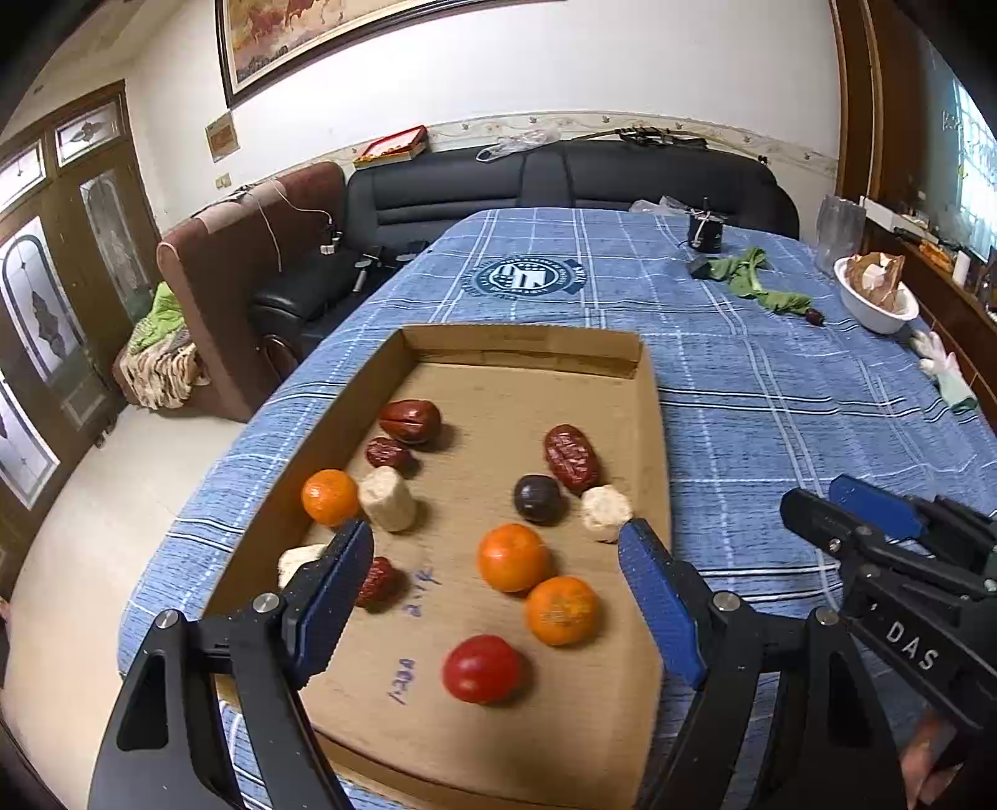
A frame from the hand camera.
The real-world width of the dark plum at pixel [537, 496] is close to 30mm.
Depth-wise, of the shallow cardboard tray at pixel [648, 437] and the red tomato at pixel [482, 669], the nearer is the red tomato.
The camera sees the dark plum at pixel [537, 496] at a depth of 196mm.
